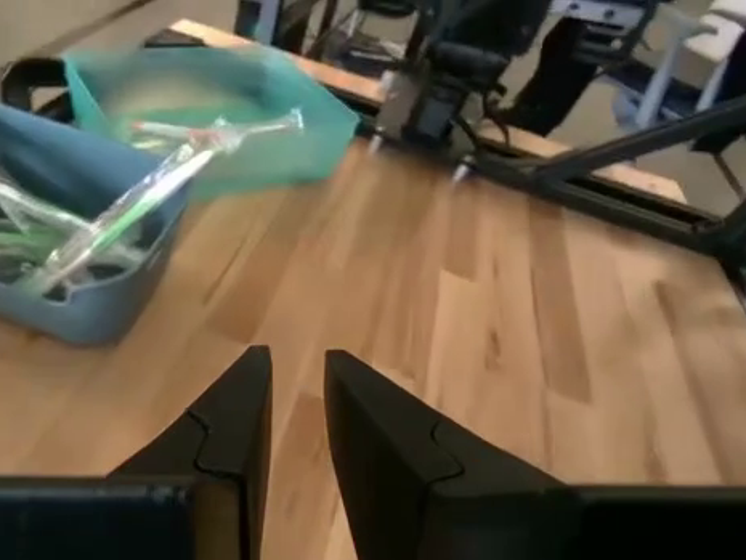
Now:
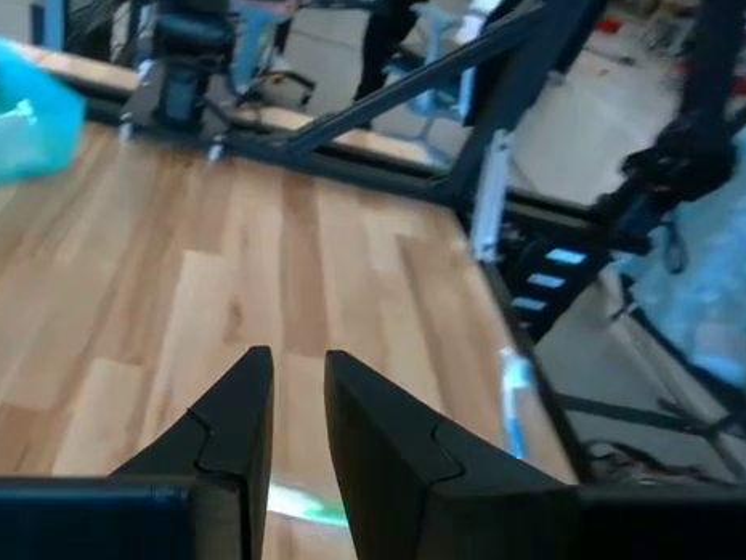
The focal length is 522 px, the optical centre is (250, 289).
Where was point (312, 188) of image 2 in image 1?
[559, 219]
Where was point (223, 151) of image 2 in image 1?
[469, 171]
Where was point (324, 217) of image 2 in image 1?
[574, 251]
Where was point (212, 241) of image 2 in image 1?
[465, 263]
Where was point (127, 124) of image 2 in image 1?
[377, 136]
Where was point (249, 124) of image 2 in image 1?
[498, 146]
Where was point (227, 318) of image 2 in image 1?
[486, 344]
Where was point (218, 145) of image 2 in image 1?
[466, 165]
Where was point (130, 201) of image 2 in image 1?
[385, 213]
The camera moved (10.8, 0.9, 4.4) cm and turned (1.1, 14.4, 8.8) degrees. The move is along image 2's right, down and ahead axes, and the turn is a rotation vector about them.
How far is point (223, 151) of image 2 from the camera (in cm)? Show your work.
In image 1: (469, 171)
Lens distortion: small
With the camera's turn undone = (469, 171) rotated by (-1.1, -14.4, -8.8) degrees = (309, 168)
Shift in x = 309 − 223 = 86 px
Pixels from centre = 309 − 250 = 59 px
Depth = (focal length × move right − pixels from centre × move ahead) ÷ shift = (522 × 10.8 − 59 × 4.4) ÷ 86 = (5637.6 − 259.6) ÷ 86 = 5378 ÷ 86 = 62.5 cm
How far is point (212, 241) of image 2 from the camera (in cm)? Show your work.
In image 1: (465, 263)
Lens distortion: small
With the camera's turn undone = (465, 263) rotated by (-1.1, -14.4, -8.8) degrees = (318, 254)
Shift in x = 318 − 212 = 106 px
Pixels from centre = 318 − 250 = 68 px
Depth = (focal length × move right − pixels from centre × move ahead) ÷ shift = (522 × 10.8 − 68 × 4.4) ÷ 106 = (5637.6 − 299.2) ÷ 106 = 5338.4 ÷ 106 = 50.4 cm
